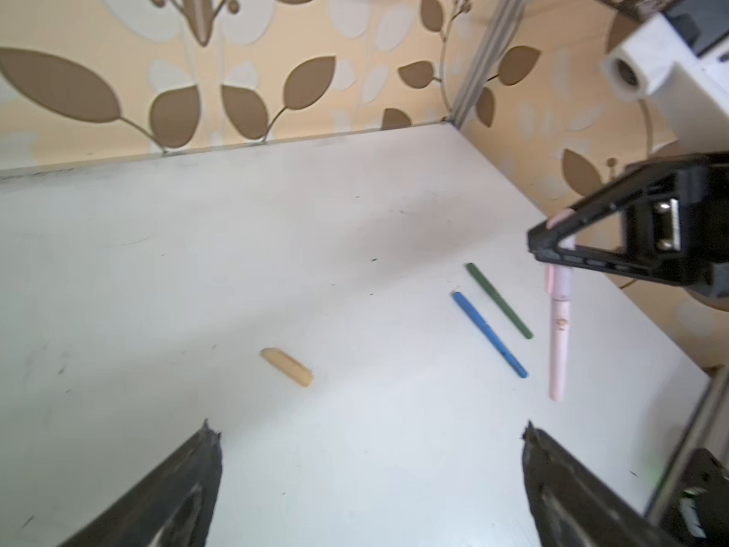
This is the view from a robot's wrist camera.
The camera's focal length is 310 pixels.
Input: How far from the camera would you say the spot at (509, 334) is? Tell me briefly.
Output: Roughly 44.2 cm.
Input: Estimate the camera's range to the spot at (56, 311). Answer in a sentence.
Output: It's 32.1 cm away.
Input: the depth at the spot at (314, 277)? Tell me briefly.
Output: 41.7 cm or so.
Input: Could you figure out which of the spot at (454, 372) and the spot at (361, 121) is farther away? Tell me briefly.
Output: the spot at (361, 121)
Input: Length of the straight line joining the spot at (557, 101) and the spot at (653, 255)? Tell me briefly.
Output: Roughly 60.5 cm.
